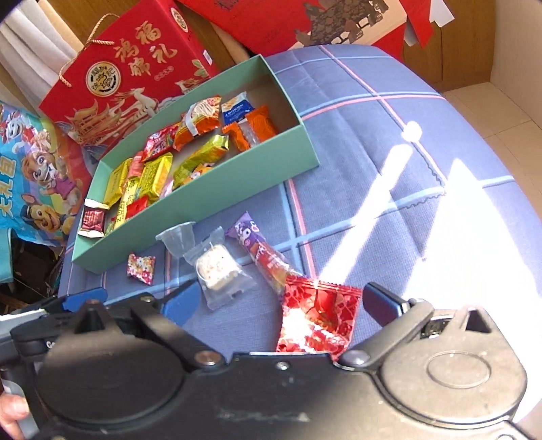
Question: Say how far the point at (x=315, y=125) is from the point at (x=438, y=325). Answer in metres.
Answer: About 0.268 m

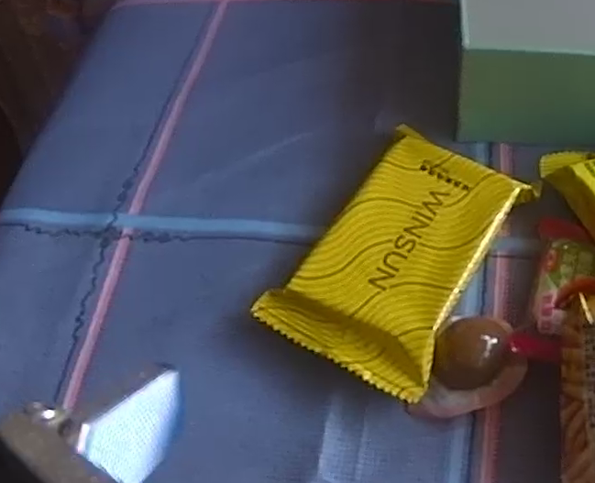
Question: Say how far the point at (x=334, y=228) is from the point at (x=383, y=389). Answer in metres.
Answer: About 0.066 m

